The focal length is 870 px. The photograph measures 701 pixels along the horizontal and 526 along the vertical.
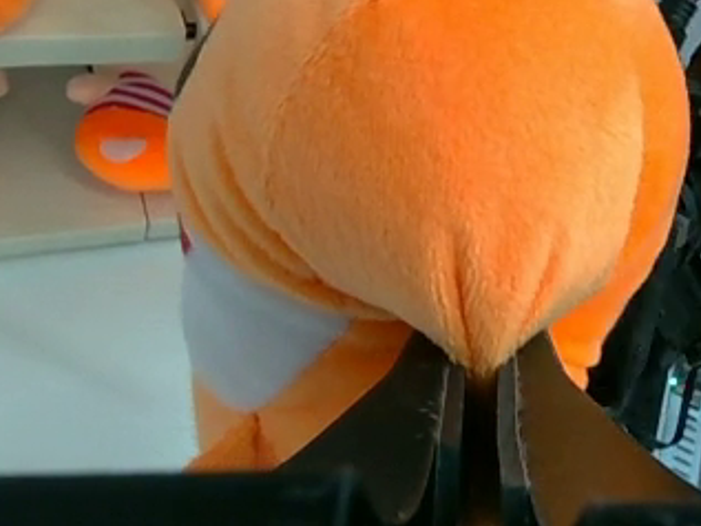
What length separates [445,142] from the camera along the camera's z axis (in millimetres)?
113

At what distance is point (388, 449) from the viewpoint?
0.086 meters

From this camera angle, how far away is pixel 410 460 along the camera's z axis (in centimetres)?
8.2

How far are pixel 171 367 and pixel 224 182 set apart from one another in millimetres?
517

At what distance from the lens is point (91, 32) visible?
0.461 metres

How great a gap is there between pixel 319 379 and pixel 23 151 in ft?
1.856

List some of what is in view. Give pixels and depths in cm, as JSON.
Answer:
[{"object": "plush", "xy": [421, 127], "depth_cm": 11.4}]

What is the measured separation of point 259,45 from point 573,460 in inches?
3.03

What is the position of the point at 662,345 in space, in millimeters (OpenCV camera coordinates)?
(258, 69, 692)

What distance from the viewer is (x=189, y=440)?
0.613 m

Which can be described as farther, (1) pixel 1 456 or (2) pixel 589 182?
(1) pixel 1 456

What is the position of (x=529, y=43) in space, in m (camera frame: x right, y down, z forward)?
(0.025, -0.031, 0.117)

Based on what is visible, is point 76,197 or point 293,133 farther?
point 76,197

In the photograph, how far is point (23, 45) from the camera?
45.1 cm

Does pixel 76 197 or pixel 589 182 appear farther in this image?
pixel 76 197

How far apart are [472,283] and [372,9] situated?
0.041 metres

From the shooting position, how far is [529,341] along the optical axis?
0.387 feet

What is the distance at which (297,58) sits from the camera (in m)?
0.121
